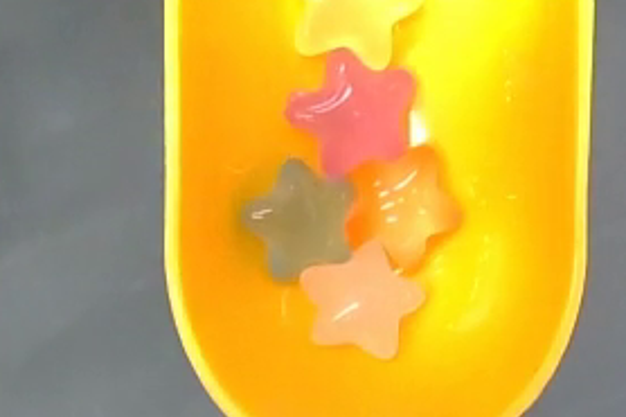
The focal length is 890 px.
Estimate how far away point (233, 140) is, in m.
0.119
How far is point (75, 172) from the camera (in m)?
0.328
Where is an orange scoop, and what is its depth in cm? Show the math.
Location: (501, 215)
Endpoints: (179, 326), (570, 326)
Size in the image = 570 - 179 = 391 px
Actual size ~ 5.2 cm
Distance from the camera = focal length * actual size / size in the image = 890 * 5.2 / 391 = 11.8 cm
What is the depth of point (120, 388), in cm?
34.1
